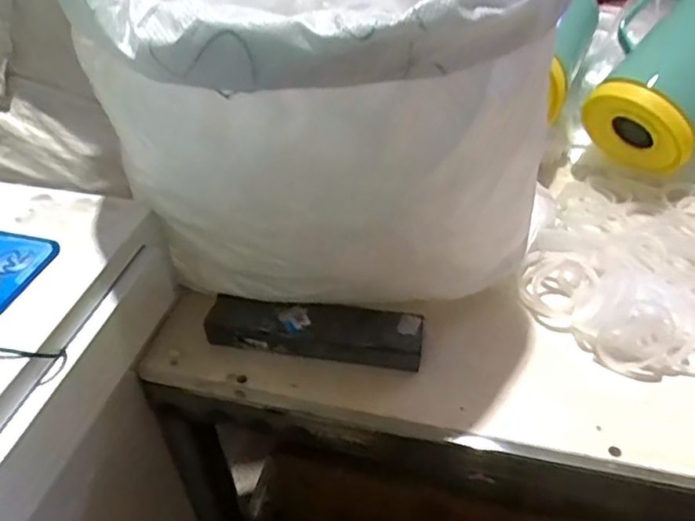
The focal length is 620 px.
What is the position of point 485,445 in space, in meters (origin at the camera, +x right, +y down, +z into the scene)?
(0.113, 0.151, 0.508)

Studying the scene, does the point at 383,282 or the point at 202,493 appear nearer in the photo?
the point at 383,282

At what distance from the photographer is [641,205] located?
0.828m

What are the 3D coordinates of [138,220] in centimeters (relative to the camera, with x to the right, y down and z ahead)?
(-18.4, -3.5, 54.6)

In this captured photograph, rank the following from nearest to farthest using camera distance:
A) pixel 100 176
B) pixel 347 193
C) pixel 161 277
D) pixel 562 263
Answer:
pixel 347 193
pixel 161 277
pixel 562 263
pixel 100 176

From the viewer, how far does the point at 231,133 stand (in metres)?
0.413

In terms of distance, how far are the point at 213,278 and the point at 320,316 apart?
0.106 meters

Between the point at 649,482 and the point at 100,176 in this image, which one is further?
the point at 100,176

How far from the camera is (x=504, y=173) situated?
1.753 feet

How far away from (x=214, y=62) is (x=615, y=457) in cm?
42.3

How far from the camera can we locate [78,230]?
21.46 inches

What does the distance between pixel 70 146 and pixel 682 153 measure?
34.45 inches

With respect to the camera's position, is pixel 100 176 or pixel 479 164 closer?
pixel 479 164

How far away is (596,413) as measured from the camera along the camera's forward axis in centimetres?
53.3

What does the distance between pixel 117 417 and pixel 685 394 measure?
51.8cm

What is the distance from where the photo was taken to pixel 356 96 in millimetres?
356

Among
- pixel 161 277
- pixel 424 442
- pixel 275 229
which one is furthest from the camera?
pixel 161 277

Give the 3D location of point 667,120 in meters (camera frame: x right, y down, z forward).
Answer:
(0.423, -0.185, 0.819)

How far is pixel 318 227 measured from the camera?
1.512ft

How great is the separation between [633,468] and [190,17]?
460mm

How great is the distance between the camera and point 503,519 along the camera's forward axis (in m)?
0.764

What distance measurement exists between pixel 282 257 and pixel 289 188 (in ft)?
0.258

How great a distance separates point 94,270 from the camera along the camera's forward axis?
0.507m
